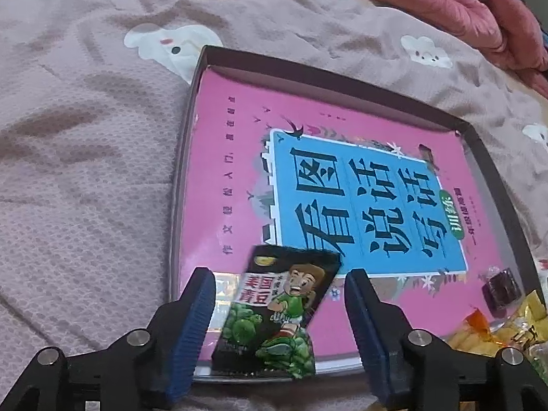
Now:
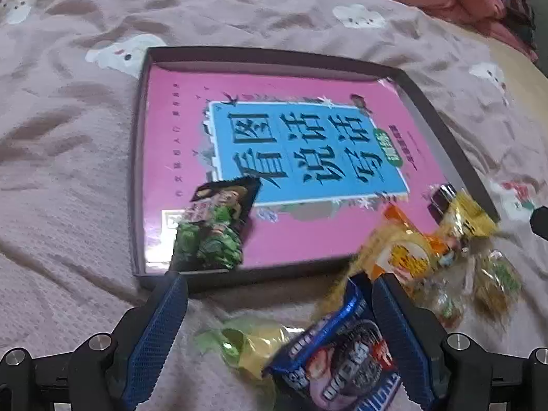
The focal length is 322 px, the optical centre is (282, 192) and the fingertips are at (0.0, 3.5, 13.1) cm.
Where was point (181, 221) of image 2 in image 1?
[236, 302]
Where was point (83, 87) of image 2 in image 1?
[116, 79]
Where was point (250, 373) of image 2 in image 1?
out of view
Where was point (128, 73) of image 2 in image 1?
[175, 71]
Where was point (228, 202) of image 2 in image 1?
[302, 290]
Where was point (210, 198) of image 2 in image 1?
[276, 275]
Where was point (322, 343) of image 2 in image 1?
out of view
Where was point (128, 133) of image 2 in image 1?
[167, 154]
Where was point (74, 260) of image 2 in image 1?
[84, 324]
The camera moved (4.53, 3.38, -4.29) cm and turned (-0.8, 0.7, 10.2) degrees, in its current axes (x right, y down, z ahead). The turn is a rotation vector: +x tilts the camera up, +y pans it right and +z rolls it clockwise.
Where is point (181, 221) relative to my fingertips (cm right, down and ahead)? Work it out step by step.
Match in image 1: (236, 302)
Lens distortion: small
With the camera's turn undone = (236, 302) rotated by (0.8, -0.7, -10.2) degrees = (252, 304)
Disparity in y = 304 - 221 = 83 px
Pixels from centre = 304 - 192 = 112 px
Depth = (focal length · move down - pixels from centre · move ahead) / disparity = (322 · 3.38 - 112 · (-4.29)) / 83 = (1088.36 - (-480.48)) / 83 = 1568.84 / 83 = 18.9 cm
Right of the camera ≈ -6.2 cm
Down from the camera ≈ 1.8 cm
Offset = (right, down, depth) - fingertips = (-6.2, 1.8, 18.9) - (0.0, 3.5, 13.1) = (-6.2, -1.7, 5.8) cm
Between the fingers? no
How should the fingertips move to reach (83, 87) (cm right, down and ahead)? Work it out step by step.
Match in image 1: (116, 79)
Lens distortion: too large to triangulate
Depth by eye ≈ 23.4 cm
Right of the camera ≈ -17.7 cm
Down from the camera ≈ -9.3 cm
Offset = (right, down, depth) - fingertips = (-17.7, -9.3, 23.4) - (0.0, 3.5, 13.1) = (-17.7, -12.8, 10.3) cm
Between the fingers? no
